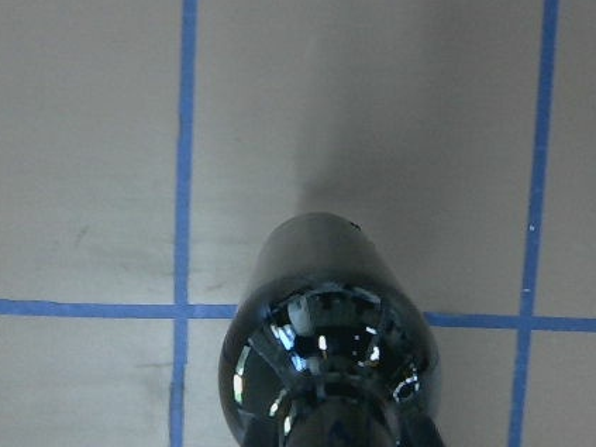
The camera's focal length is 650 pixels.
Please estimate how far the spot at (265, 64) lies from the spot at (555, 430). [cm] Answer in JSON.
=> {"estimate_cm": 32.9}
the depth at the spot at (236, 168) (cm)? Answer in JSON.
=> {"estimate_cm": 44.5}
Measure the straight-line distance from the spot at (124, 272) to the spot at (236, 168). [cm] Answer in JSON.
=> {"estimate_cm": 10.6}
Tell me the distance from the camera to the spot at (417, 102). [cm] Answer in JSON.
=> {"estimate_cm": 44.2}
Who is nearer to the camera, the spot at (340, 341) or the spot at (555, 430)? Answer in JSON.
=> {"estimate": "spot at (340, 341)"}
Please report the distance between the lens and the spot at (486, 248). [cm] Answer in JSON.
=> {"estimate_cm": 45.3}
